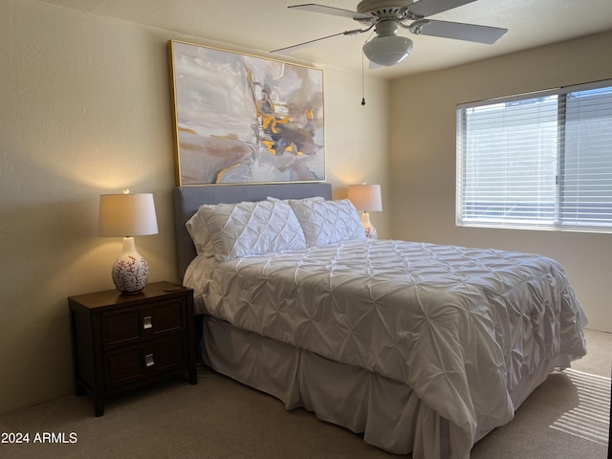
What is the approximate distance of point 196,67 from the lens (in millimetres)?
3354

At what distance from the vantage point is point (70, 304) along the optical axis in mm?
2801

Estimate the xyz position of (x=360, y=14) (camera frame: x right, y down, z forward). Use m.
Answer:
(0.28, -1.10, 2.28)

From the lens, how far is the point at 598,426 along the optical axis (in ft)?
7.69

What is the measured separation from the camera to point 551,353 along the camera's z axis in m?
2.63

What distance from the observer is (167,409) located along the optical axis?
261 cm

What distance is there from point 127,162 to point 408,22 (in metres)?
2.18

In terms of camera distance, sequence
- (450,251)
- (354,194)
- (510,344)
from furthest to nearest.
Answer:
(354,194), (450,251), (510,344)

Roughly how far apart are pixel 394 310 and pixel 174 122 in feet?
7.20

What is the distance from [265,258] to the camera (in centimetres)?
302

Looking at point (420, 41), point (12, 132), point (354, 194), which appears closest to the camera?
point (12, 132)

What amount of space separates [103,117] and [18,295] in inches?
49.3

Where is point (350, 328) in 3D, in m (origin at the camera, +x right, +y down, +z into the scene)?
(0.22, 0.49, 2.22)

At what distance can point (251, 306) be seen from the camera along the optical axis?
8.98 ft

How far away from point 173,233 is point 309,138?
1625mm

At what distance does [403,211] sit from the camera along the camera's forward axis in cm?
509

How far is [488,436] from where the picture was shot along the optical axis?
7.40 ft

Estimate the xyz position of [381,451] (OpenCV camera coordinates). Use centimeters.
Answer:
(36, 107, 214)

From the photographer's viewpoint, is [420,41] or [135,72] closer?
[135,72]

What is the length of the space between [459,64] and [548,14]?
4.29ft

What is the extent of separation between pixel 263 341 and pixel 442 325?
1.27 metres

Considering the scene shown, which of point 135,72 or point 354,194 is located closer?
point 135,72

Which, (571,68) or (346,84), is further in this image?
(346,84)
